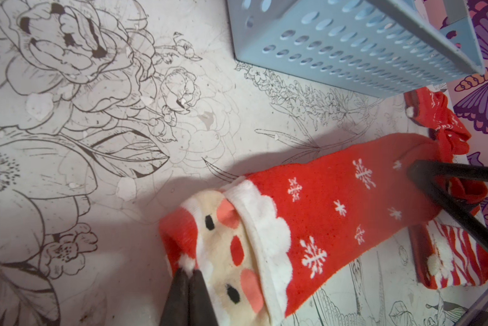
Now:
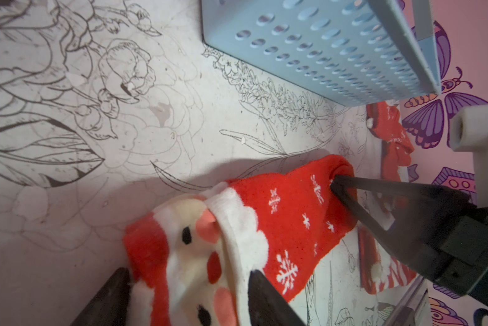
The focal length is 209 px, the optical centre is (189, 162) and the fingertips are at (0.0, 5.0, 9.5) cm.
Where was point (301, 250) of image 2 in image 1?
[333, 236]
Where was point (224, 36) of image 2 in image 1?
[253, 52]
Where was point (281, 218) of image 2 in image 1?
[305, 205]
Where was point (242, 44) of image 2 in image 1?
[268, 56]
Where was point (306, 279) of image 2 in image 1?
[340, 265]
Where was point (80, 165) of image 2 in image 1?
[154, 162]
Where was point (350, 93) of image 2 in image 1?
[380, 84]
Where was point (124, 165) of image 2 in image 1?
[183, 161]
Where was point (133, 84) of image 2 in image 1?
[185, 100]
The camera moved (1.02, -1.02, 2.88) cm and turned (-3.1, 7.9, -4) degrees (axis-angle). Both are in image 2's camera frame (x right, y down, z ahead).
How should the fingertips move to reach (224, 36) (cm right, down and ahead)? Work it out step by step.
Match in image 1: (253, 52)
Lens distortion: small
Without the rotation = (253, 52) rotated by (3.1, -7.9, 4) degrees = (232, 45)
Disparity in y = 45 − 36 = 9 px, too small to triangulate
Depth by eye ≈ 13.0 cm
Right of the camera ≈ 2.2 cm
Down from the camera ≈ -7.3 cm
Offset = (right, down, depth) − fingertips = (2.2, -7.3, 13.0) − (0.0, 5.0, 9.5) = (2.2, -12.3, 3.5) cm
Would the fingertips close on that exact spot? no
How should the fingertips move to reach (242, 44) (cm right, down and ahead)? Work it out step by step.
Match in image 1: (268, 56)
Lens distortion: small
Without the rotation = (268, 56) rotated by (3.1, -7.9, 4) degrees = (246, 51)
Disparity in y = 51 − 44 = 7 px, too small to triangulate
Depth by eye ≈ 13.7 cm
Right of the camera ≈ 3.5 cm
Down from the camera ≈ -7.3 cm
Offset = (right, down, depth) − fingertips = (3.5, -7.3, 13.7) − (0.0, 5.0, 9.5) = (3.5, -12.3, 4.2) cm
Would the fingertips close on that exact spot? no
